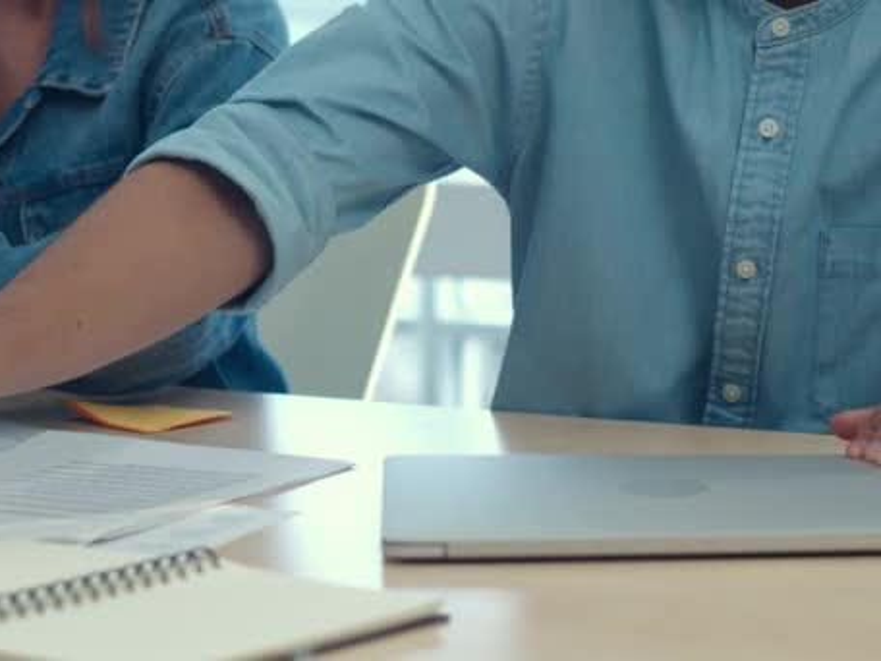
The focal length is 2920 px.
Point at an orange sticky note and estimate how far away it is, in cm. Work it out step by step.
Pixel: (145, 416)
Opposite edges: (70, 408), (230, 416)
Size in pixels = sqrt((230 - 70)**2 + (416 - 408)**2) = 160 px
Actual size ~ 13.2 cm
Depth = focal length * actual size / size in pixels = 2920 * 13.2 / 160 = 240.9 cm
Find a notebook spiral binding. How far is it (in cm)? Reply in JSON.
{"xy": [66, 594], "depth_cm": 169.0}
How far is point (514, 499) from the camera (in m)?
1.941
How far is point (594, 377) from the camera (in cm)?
247.6
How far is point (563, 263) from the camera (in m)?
2.493
